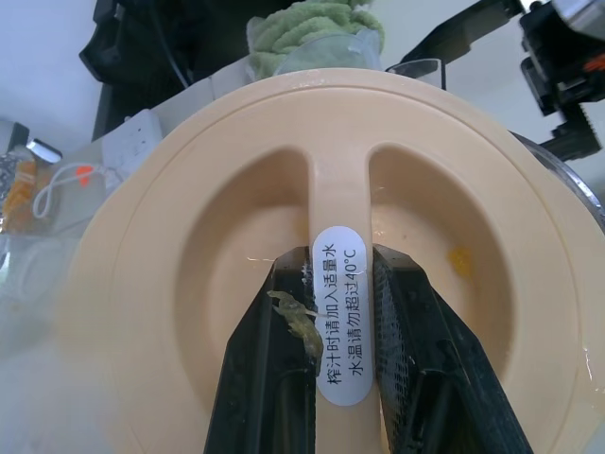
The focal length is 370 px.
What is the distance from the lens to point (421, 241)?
11.3 cm

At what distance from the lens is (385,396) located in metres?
0.079

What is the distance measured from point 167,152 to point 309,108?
4.1cm

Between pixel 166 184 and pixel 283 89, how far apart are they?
0.043 metres

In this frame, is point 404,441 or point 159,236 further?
point 159,236

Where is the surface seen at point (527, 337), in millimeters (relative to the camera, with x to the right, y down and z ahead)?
(56, 26, 91)

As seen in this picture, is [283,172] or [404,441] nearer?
[404,441]

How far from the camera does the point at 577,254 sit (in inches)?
3.73

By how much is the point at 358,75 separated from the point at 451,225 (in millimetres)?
51

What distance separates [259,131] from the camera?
104 mm

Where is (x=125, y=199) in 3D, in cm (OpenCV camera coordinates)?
(-4.7, -0.8, 10.0)

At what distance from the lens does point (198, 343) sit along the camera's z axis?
9.9 centimetres

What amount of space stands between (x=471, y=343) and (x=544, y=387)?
41mm

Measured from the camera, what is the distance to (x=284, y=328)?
0.072 meters

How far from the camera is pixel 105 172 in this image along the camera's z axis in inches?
19.73

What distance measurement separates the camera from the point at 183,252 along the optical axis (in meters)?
0.098

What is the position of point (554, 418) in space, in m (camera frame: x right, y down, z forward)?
(0.060, 0.044, 0.087)

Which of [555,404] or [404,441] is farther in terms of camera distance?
[555,404]

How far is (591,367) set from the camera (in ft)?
0.291

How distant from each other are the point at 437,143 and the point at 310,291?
0.055 meters
